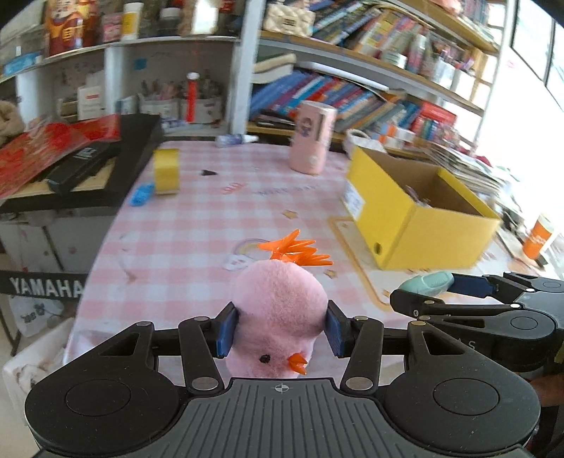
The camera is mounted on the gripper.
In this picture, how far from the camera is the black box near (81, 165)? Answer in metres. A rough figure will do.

about 0.39 metres

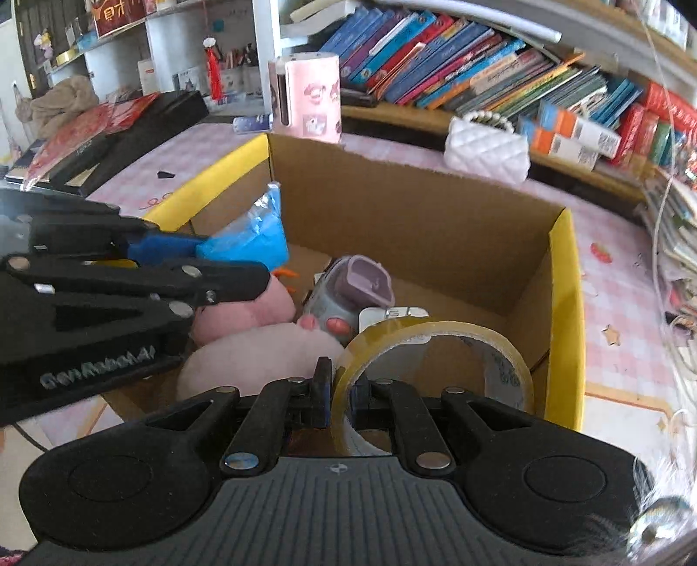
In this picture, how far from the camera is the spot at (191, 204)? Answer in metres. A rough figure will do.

about 0.20 metres

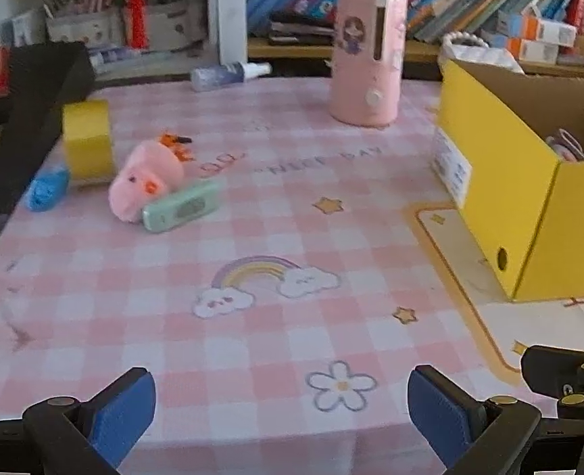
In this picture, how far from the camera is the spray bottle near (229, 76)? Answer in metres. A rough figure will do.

about 0.69 metres

